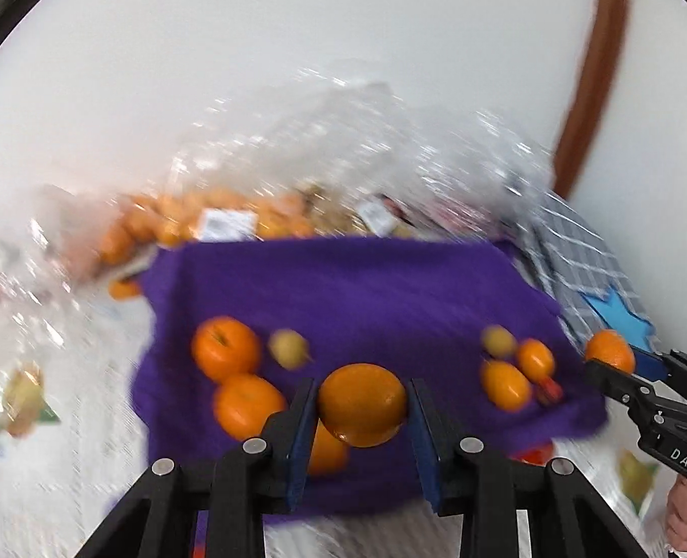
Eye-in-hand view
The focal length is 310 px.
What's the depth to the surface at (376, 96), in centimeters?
The surface at (376, 96) sits about 34.9 cm away.

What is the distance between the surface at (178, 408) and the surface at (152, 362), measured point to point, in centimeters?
approx 3.2 cm

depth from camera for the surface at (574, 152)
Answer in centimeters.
48.5 cm from the camera.

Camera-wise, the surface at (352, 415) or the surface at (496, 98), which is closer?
The surface at (352, 415), by the look of it.

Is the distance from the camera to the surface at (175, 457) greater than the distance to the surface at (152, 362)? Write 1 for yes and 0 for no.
0

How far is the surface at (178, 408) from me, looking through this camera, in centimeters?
The camera is 14.8 cm from the surface at (178, 408).

